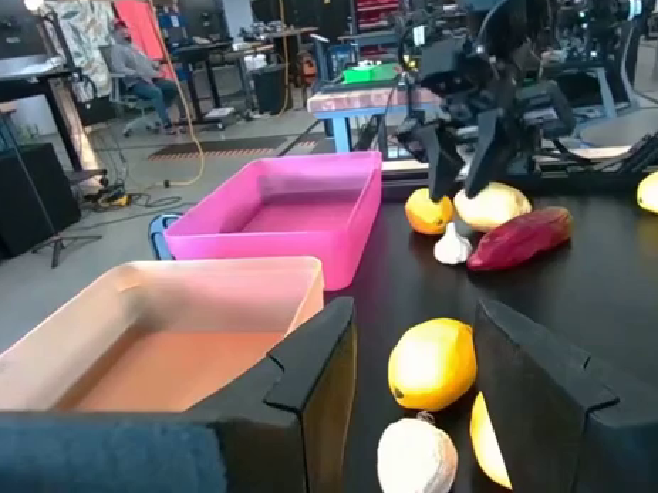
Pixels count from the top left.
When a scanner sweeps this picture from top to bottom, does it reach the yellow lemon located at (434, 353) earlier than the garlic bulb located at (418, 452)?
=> Yes.
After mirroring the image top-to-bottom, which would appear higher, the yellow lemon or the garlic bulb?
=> The garlic bulb.
